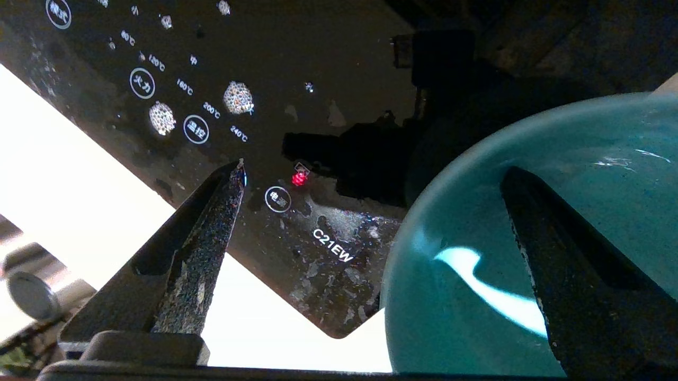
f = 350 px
**Question:** Looking at this photo, is the cooktop near (328, 79) or the spot at (131, 202) farther from where the picture was taken?
**Answer:** spot at (131, 202)

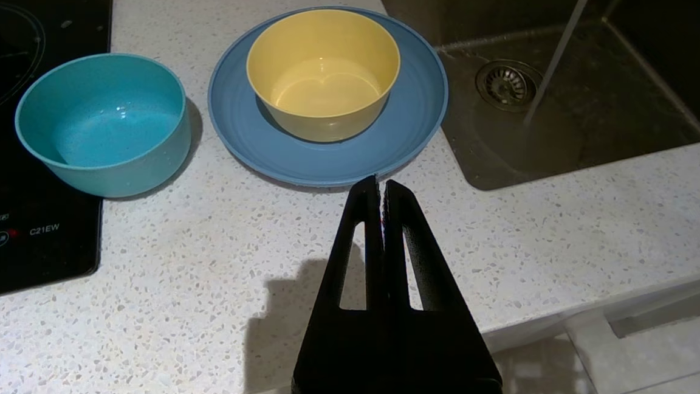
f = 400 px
**Question:** Looking at this photo, is the spot at (50, 151) or the spot at (139, 363) farther from where the picture was taken?
**Answer:** spot at (50, 151)

